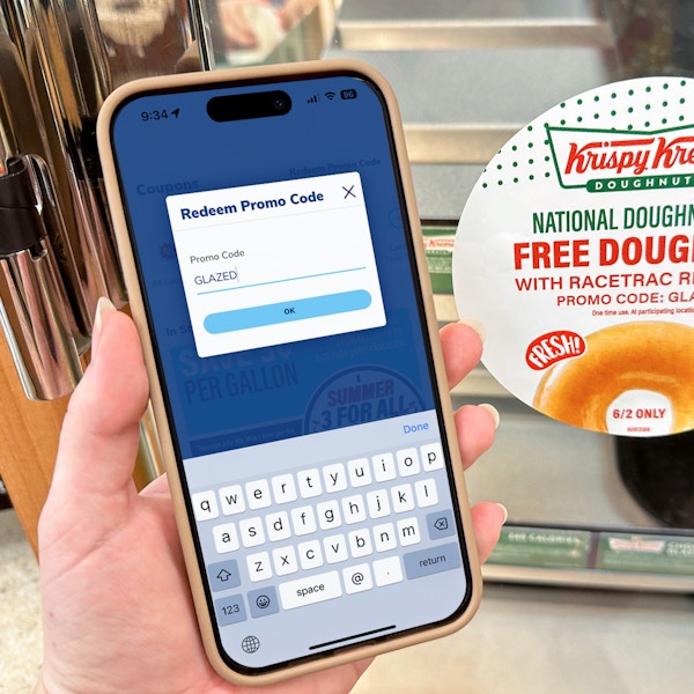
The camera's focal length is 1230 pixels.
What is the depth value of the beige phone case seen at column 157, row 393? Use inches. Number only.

12.6

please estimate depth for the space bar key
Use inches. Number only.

13.1

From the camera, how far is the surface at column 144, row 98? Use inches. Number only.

12.1

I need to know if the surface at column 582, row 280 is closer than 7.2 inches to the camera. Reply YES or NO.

NO

